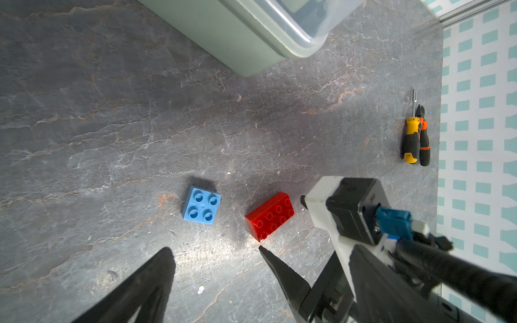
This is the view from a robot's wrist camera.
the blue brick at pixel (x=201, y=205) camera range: 19.3 centimeters
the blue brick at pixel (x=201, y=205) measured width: 3.4 centimeters
